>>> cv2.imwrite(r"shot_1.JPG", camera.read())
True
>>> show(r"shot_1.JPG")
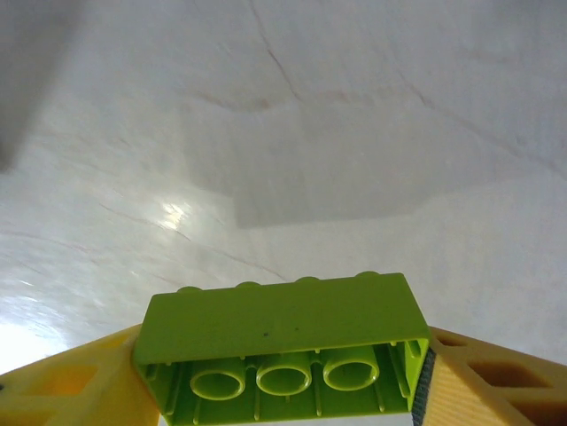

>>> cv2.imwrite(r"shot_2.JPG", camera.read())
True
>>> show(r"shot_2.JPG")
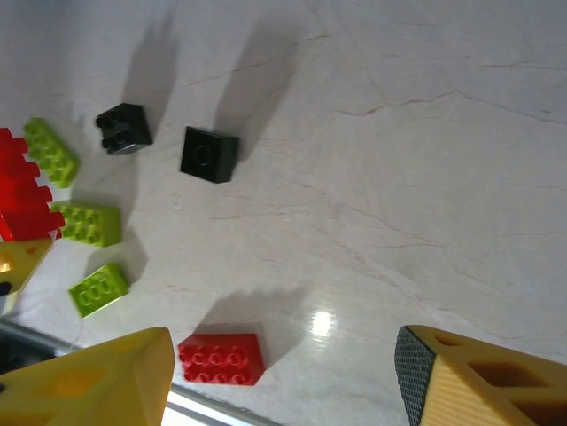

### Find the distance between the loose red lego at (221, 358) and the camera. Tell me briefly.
Its depth is about 0.255 metres.

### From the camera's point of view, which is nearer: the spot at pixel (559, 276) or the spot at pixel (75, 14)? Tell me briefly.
The spot at pixel (559, 276) is closer to the camera.

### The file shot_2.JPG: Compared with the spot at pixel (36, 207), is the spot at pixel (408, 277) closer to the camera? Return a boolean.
false

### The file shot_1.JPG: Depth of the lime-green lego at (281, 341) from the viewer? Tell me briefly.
I'd say 0.075 metres.

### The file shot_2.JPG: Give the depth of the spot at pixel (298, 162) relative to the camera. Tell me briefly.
The camera is 0.229 metres from the spot at pixel (298, 162).

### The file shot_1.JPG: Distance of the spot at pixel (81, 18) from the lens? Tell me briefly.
The depth is 0.096 metres.

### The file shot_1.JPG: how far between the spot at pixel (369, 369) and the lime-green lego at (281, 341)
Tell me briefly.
Somewhere around 0.027 metres.

